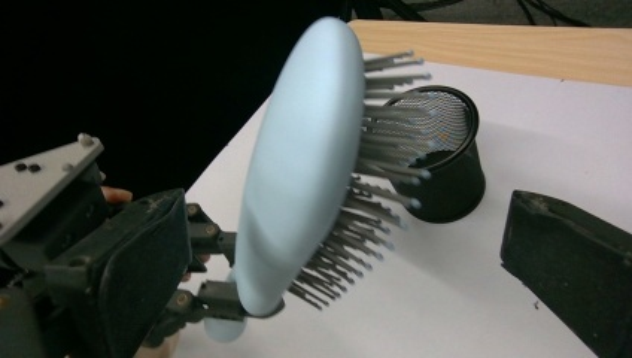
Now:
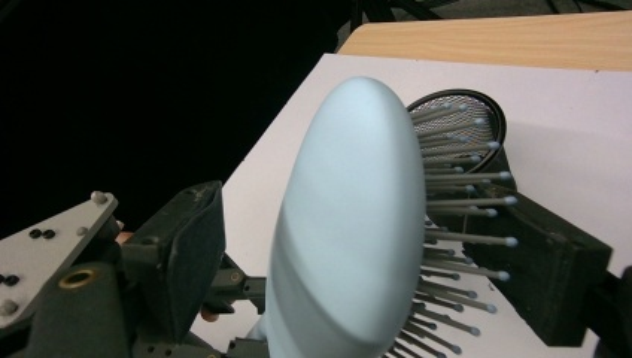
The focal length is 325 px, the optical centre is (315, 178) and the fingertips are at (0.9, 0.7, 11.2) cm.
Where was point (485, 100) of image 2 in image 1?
[462, 97]
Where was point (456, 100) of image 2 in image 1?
[435, 95]
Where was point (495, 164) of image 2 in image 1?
[465, 158]
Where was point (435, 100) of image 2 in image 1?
[416, 94]
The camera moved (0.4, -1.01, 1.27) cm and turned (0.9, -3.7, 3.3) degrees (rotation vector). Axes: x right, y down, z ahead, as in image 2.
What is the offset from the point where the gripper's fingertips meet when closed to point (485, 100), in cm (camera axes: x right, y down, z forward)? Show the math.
Match in image 1: (462, 97)
Lens distortion: small
With the camera's turn undone = (462, 97) rotated by (-0.9, 3.7, -3.3) degrees = (482, 91)
Parallax in y = 91 - 100 = -9 px, too small to triangulate
Depth ≈ 23.6 cm
Right of the camera = (x - centre x) * depth / focal length = (485 - 315) * 23.6 / 325 = 12.3 cm
Down from the camera = (y - centre y) * depth / focal length = (100 - 178) * 23.6 / 325 = -5.7 cm
Offset = (right, down, depth) - fingertips = (12.3, -5.7, 23.6) - (0.9, 0.7, 11.2) = (11.4, -6.4, 12.4) cm
Between the fingers? no
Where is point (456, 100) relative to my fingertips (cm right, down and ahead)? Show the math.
Match in image 1: (435, 95)
Lens distortion: small
With the camera's turn undone = (435, 95) rotated by (-0.9, 3.7, -3.3) degrees = (454, 91)
Parallax in y = 91 - 100 = -9 px, too small to triangulate
Depth ≈ 25.4 cm
Right of the camera = (x - centre x) * depth / focal length = (456 - 315) * 25.4 / 325 = 11.0 cm
Down from the camera = (y - centre y) * depth / focal length = (100 - 178) * 25.4 / 325 = -6.1 cm
Offset = (right, down, depth) - fingertips = (11.0, -6.1, 25.4) - (0.9, 0.7, 11.2) = (10.1, -6.8, 14.2) cm
Between the fingers? no
